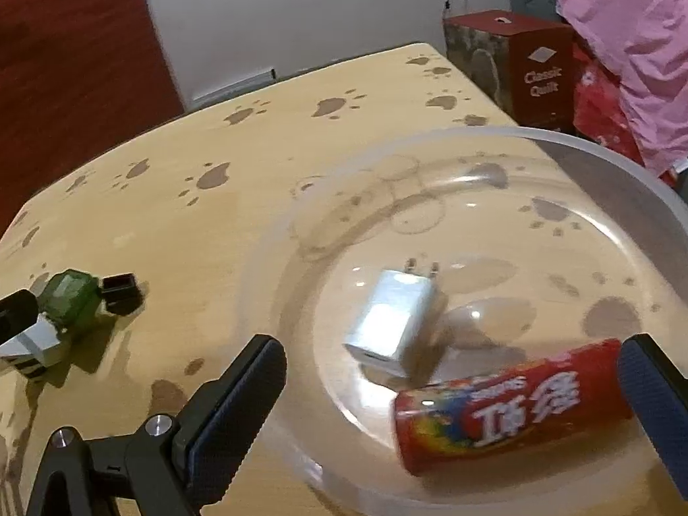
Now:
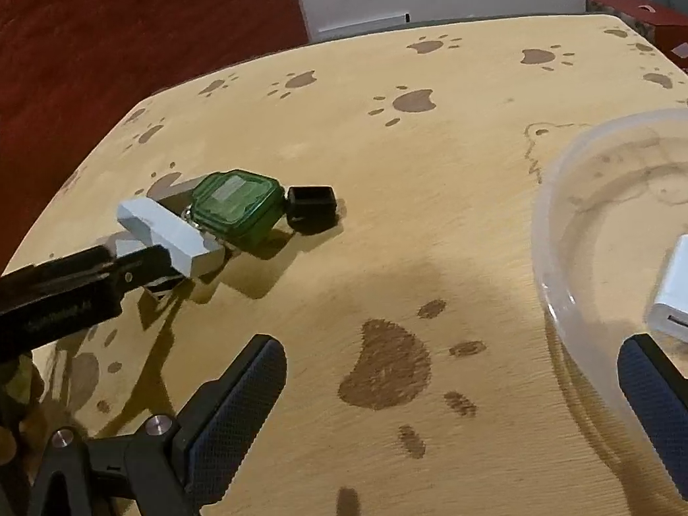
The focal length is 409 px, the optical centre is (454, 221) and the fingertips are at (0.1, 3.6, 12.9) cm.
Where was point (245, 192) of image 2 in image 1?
[71, 288]
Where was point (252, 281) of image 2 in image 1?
[90, 359]
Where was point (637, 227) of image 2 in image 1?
[367, 266]
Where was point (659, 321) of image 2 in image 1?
[361, 358]
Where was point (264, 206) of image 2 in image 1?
[83, 298]
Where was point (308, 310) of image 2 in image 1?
[116, 377]
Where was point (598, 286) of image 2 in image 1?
[315, 332]
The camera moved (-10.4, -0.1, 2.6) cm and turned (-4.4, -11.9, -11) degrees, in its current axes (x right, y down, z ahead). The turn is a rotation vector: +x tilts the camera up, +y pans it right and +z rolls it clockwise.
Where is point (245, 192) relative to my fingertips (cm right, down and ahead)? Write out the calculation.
In image 1: (71, 288)
Lens distortion: too large to triangulate
Depth ≈ 21.1 cm
Right of the camera ≈ -11.9 cm
Down from the camera ≈ -1.6 cm
From the fingertips = (right, down, depth) - fingertips = (-11.9, -1.6, 21.1) - (0.1, 3.6, 12.9) = (-12.0, -5.2, 8.2) cm
Between the fingers? no
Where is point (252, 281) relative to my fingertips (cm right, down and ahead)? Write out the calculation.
In image 1: (90, 359)
Lens distortion: too large to triangulate
Depth ≈ 21.2 cm
Right of the camera ≈ -11.5 cm
Down from the camera ≈ 3.4 cm
From the fingertips = (right, down, depth) - fingertips = (-11.5, 3.4, 21.2) - (0.1, 3.6, 12.9) = (-11.6, -0.2, 8.3) cm
Between the fingers? no
